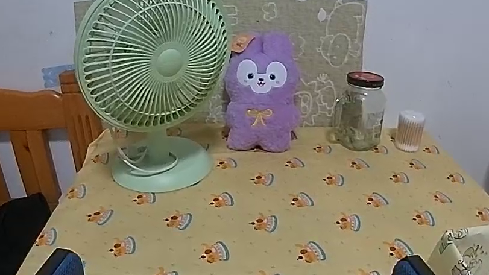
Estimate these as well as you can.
Taking horizontal pixel position as a number rising toward the right, does the purple plush toy at column 262, row 115 score higher than the green fan at column 152, row 52?
a) yes
b) no
Answer:
a
If the image were flipped top to bottom before planning, on which side, right or left, would the green fan at column 152, row 52 appear?
a) left
b) right
Answer:
a
Of the statements the green fan at column 152, row 52 is nearer or the purple plush toy at column 262, row 115 is nearer, regarding closeness to the lens, which one is an error?
a) the purple plush toy is nearer
b) the green fan is nearer
Answer:
a
If you set aside whichever of the purple plush toy at column 262, row 115 and the green fan at column 152, row 52 is farther from the camera, is the green fan at column 152, row 52 what remains?
a) yes
b) no
Answer:
a
